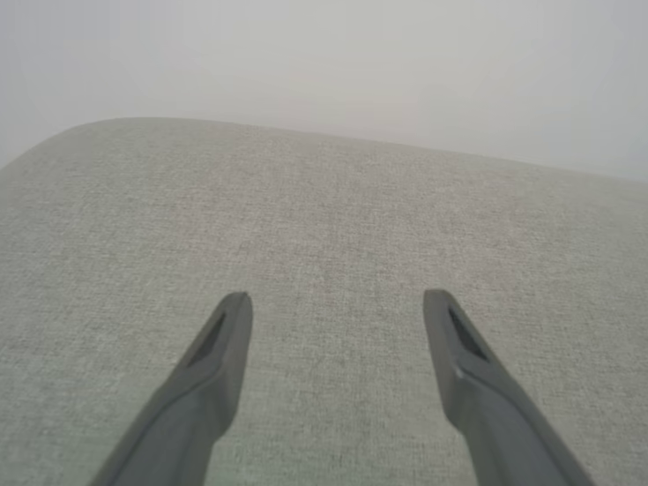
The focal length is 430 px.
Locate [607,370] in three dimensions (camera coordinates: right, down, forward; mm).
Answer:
(133, 60, 190)

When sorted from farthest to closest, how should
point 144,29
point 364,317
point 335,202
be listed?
point 144,29 > point 335,202 > point 364,317

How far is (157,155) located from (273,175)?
95 millimetres

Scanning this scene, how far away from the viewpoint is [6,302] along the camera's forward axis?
0.215 m

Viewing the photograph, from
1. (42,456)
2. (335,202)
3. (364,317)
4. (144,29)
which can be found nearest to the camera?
(42,456)

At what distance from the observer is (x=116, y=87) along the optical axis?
58.5cm

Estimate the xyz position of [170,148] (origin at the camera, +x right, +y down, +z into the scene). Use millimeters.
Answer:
(-120, -74, 347)

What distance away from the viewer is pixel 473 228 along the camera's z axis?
0.271 m

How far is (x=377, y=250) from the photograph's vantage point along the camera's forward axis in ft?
0.815

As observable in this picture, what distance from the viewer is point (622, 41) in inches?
18.88

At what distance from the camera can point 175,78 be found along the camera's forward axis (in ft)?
1.864

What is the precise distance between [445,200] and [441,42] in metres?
0.297

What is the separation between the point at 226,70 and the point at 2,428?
486 mm

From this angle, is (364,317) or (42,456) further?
(364,317)

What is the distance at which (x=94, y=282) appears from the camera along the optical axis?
0.735 feet

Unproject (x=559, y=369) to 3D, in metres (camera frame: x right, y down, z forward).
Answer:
(0.109, 0.058, 0.190)

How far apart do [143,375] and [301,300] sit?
7.8 cm

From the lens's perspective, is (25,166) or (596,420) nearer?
(596,420)

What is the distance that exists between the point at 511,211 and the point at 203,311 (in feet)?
0.703

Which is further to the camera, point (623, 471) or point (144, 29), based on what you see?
point (144, 29)

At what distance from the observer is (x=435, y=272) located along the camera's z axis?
23.6cm

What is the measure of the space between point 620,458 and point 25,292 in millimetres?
283

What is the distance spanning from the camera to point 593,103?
0.524 meters
